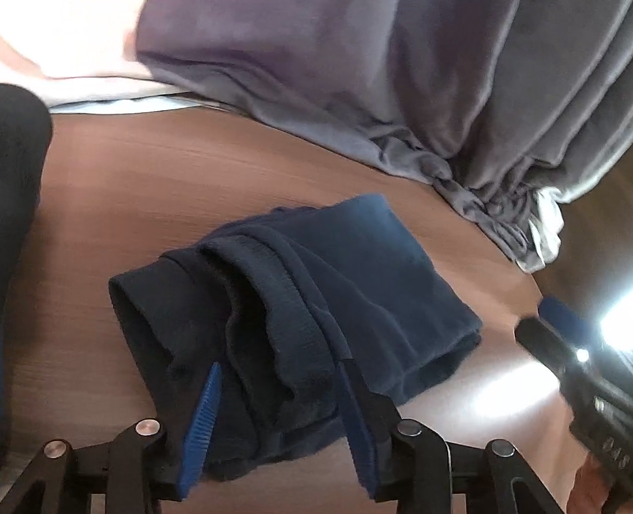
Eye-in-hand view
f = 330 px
Estimate the camera's range to the spot at pixel (497,399). Use meters.
approximately 0.294 m

Give the depth of the spot at pixel (423,56) relative to the camera. Use meters.
approximately 0.371 m

How far into the scene is the spot at pixel (508,160), counting from the camera? Use meters.
approximately 0.433 m

Is the spot at pixel (54,380) nearer to the camera than the spot at pixel (344,471), or the other way round?
the spot at pixel (54,380)

Checking: how far is the spot at pixel (519,201) from my camera right now? Use meters.
approximately 0.538 m

